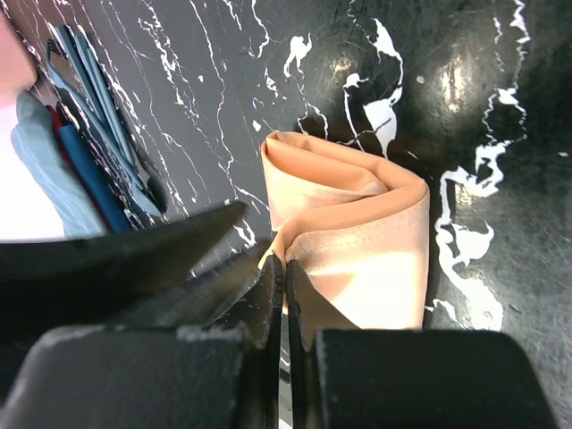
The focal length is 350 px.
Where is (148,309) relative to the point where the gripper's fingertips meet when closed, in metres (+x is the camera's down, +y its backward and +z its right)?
(0.020, -0.001, -0.059)

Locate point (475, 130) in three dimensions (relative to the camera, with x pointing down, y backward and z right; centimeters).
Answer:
(-3.0, -11.8, 6.4)

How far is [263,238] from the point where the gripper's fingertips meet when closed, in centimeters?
11.3

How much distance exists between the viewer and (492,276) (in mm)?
144

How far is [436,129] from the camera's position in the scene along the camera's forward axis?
12.8 cm

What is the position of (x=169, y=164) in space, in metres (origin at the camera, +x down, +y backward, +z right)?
(-0.048, -0.307, -0.106)

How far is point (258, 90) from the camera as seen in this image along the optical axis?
181 millimetres

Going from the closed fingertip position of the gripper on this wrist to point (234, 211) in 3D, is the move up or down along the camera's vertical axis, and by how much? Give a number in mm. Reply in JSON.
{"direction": "up", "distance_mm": 23}

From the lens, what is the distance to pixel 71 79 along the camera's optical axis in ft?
1.205

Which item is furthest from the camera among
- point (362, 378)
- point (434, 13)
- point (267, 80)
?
point (267, 80)

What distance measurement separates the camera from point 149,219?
438 millimetres

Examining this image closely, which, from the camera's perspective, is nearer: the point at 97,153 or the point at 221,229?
the point at 221,229

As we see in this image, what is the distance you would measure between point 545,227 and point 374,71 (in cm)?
8.2

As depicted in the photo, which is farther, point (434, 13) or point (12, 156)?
point (12, 156)

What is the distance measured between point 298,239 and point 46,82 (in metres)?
0.469

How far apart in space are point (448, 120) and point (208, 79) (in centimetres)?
14.0

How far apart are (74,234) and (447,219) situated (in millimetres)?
625

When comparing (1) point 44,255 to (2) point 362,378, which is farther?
(1) point 44,255

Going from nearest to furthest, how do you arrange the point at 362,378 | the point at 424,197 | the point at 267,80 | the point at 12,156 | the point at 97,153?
the point at 362,378 < the point at 424,197 < the point at 267,80 < the point at 97,153 < the point at 12,156

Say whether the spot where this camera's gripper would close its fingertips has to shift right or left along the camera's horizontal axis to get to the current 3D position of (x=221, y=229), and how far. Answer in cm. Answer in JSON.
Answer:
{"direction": "left", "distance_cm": 3.6}

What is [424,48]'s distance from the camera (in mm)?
116

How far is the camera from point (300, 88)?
0.162 m

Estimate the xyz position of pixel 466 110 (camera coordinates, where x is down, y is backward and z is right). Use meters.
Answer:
(-0.036, -0.117, 0.060)

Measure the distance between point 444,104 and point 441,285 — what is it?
8.6 cm

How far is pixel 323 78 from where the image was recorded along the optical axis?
0.150 meters

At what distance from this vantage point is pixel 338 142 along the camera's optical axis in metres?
0.163
